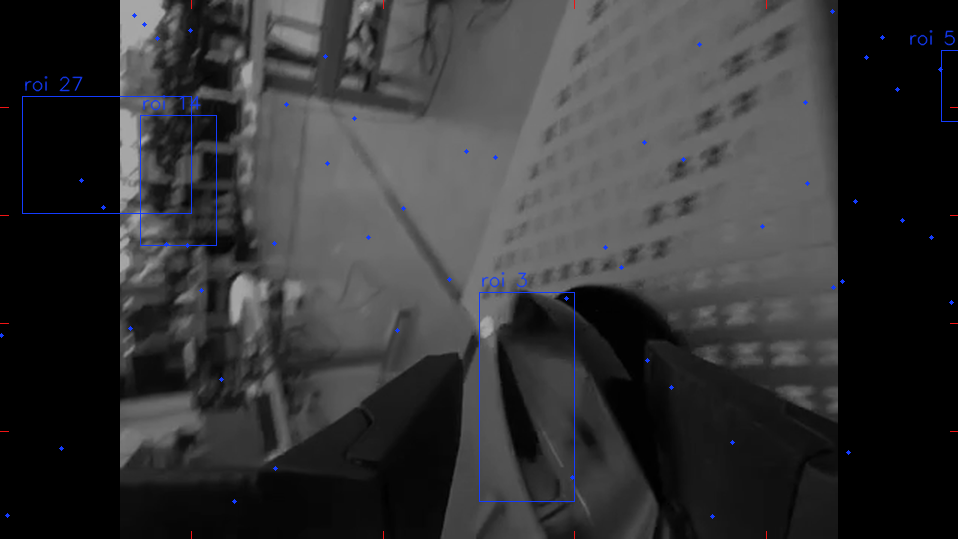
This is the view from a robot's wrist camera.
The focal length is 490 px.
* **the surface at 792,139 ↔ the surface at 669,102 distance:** 4.1 cm
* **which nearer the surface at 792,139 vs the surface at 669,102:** The surface at 792,139
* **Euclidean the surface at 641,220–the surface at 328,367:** 269.5 cm
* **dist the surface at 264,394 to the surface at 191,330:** 306.8 cm
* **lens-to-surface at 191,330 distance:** 460.0 cm
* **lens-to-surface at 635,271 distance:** 16.1 cm
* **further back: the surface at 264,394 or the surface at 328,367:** The surface at 328,367
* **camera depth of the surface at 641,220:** 15.9 cm
